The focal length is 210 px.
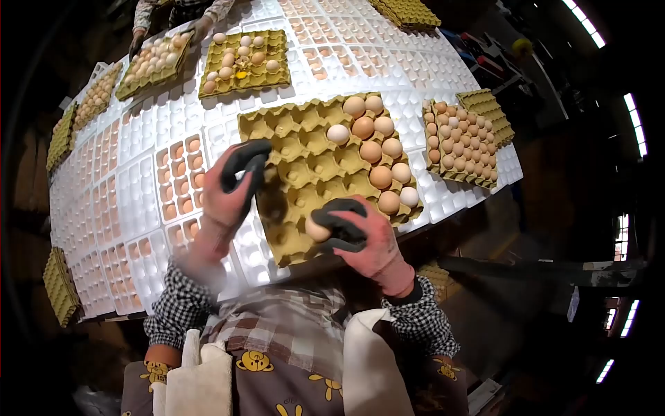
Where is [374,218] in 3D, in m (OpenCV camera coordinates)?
(0.059, 0.014, 0.271)

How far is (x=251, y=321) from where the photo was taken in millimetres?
242

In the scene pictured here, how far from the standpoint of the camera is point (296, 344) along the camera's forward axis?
0.701 feet

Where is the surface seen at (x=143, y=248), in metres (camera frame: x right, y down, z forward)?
(-0.549, 0.119, 0.444)

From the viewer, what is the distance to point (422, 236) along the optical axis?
1.43 m

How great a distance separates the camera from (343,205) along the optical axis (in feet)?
0.95

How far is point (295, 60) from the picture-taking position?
1.970 ft

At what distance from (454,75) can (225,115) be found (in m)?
1.02

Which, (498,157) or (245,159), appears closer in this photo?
(245,159)

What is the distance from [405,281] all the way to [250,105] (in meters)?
0.60

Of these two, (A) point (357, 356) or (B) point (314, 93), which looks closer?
(A) point (357, 356)

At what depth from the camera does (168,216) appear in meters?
0.48

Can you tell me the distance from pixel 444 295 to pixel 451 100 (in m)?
1.41

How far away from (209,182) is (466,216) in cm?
178.7

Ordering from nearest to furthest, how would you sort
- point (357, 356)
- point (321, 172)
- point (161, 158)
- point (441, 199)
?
point (357, 356) → point (321, 172) → point (161, 158) → point (441, 199)

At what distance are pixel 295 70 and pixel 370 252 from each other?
2.097ft

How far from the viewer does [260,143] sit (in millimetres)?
249

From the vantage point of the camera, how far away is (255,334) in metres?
0.21

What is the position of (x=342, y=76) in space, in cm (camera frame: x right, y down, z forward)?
(4.7, -44.3, 61.9)

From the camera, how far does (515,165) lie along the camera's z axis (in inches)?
29.34

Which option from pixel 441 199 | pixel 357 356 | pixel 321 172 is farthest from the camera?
pixel 441 199

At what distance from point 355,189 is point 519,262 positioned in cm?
237.6

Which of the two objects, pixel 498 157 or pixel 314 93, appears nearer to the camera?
pixel 314 93
